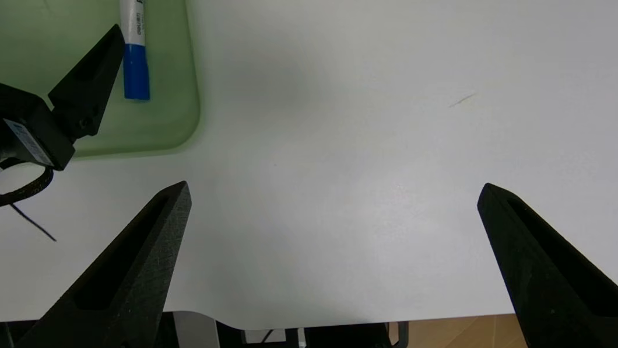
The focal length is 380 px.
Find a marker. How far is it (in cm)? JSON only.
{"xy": [130, 21], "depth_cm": 26.4}
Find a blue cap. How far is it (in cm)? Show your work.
Pixel: (135, 60)
Edges: (135, 44), (137, 99)
Span in pixels = sqrt((137 - 135)^2 + (99 - 44)^2) = 55 px
Actual span ≈ 3.8 cm
Distance from the camera = focal length * actual span / span in pixels = 380 * 3.8 / 55 = 26.3 cm
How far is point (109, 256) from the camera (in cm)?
8.5
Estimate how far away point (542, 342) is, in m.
0.09
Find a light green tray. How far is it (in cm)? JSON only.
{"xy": [16, 41], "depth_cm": 28.3}
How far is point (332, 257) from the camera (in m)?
0.33
